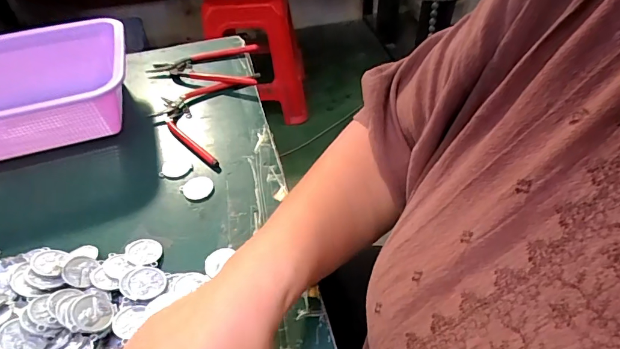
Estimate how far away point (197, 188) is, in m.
0.41
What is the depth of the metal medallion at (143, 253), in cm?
35.1
